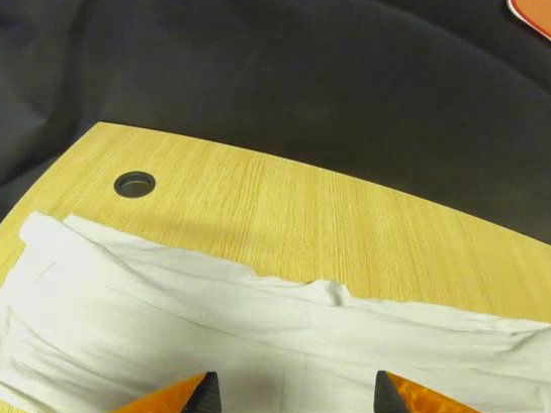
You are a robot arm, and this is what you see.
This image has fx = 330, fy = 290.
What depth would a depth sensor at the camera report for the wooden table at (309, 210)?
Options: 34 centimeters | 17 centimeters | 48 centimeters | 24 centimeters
48 centimeters
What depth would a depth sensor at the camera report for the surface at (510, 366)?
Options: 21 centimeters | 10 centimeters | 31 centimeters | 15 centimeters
31 centimeters
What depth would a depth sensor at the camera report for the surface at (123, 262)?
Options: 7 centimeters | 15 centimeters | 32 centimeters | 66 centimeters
32 centimeters
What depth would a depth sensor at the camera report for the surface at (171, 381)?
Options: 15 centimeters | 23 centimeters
23 centimeters
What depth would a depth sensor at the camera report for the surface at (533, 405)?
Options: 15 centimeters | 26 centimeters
26 centimeters
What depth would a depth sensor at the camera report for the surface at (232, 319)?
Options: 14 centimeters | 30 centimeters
30 centimeters
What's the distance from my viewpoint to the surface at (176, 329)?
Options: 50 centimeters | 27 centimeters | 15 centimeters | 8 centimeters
27 centimeters
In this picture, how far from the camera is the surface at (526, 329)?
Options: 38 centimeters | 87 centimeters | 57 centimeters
38 centimeters
